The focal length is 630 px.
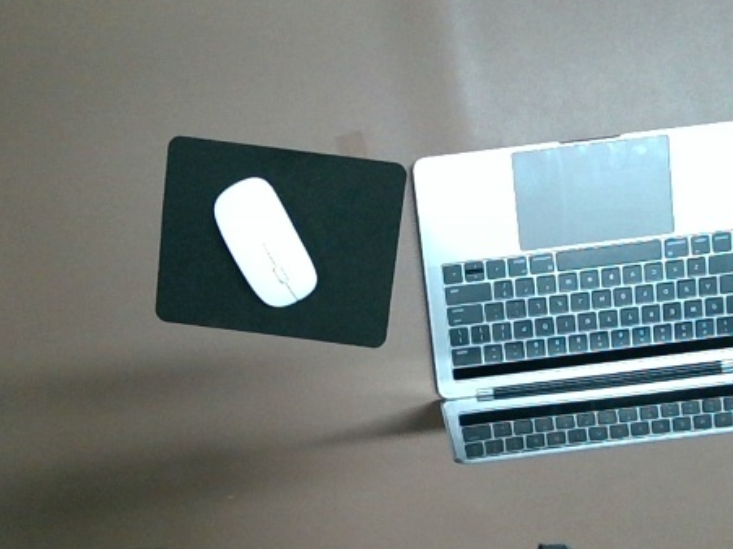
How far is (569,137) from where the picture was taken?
0.54 m

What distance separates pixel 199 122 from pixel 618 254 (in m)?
0.38

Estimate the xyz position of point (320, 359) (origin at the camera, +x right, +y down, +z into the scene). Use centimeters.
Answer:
(-4.0, 7.6, 55.9)

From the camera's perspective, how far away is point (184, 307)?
561 millimetres

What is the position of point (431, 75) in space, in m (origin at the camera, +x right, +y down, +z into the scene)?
(0.055, -0.166, 0.539)

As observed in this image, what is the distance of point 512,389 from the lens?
0.55 m

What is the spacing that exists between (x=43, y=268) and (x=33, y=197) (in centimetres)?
6.2

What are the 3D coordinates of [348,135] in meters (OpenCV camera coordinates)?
(-0.015, -0.117, 0.546)

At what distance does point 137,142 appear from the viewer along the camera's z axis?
0.56m

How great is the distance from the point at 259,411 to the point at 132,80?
304 millimetres

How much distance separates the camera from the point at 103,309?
1.856ft

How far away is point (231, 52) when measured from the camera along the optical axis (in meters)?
0.55

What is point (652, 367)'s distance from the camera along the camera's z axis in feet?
1.78

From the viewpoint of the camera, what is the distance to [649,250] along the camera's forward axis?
53.5 cm

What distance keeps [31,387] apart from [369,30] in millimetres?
433

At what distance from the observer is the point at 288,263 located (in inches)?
21.07

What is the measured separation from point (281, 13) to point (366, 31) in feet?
0.23

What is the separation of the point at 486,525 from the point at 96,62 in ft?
1.74
